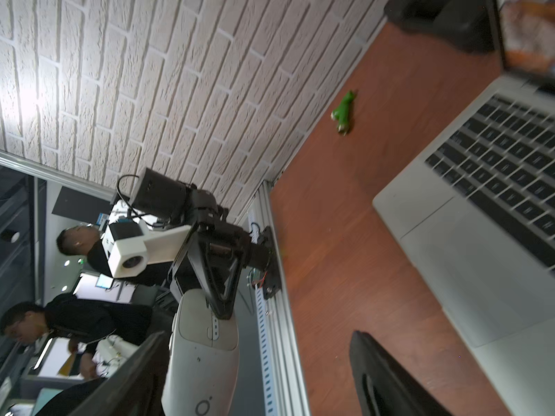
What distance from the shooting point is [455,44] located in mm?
345

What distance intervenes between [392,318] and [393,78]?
1.215 ft

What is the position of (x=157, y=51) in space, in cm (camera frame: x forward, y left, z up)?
(55.7, 30.5, 37.1)

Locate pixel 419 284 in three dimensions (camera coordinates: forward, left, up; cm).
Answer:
(31.6, -17.7, -9.0)

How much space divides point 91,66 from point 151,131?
0.196 meters

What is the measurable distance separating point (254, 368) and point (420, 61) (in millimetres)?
675

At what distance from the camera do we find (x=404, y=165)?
373 mm

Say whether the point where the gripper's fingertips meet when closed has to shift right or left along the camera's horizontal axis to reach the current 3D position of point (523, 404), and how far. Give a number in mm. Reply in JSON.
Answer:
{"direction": "right", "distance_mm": 216}

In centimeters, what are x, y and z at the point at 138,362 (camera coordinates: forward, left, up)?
(7.0, 4.4, -4.5)

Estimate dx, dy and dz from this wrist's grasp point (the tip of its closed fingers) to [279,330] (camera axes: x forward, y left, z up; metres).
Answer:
(0.430, -0.011, -0.205)

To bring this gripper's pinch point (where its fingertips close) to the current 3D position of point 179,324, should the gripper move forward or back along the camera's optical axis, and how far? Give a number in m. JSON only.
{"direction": "forward", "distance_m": 0.120}

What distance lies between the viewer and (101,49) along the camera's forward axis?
53.1 cm

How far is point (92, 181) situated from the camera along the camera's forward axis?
733 millimetres

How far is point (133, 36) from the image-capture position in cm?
52.9

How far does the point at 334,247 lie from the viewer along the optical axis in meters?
0.453

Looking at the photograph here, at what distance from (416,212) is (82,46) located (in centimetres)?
78.6

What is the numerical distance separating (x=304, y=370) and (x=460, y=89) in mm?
477

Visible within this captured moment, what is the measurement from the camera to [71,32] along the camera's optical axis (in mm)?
500

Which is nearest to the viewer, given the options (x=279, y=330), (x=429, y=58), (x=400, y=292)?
(x=400, y=292)

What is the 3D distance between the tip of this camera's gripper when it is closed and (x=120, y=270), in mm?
222

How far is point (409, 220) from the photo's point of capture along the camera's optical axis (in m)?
0.342

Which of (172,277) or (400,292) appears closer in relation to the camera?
(172,277)

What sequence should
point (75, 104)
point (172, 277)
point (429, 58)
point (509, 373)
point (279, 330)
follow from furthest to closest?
point (75, 104), point (279, 330), point (429, 58), point (172, 277), point (509, 373)

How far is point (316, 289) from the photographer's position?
46.5 centimetres

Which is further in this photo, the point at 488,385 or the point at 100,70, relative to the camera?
the point at 100,70

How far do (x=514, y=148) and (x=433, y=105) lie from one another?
123mm

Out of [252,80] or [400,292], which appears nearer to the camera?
[400,292]
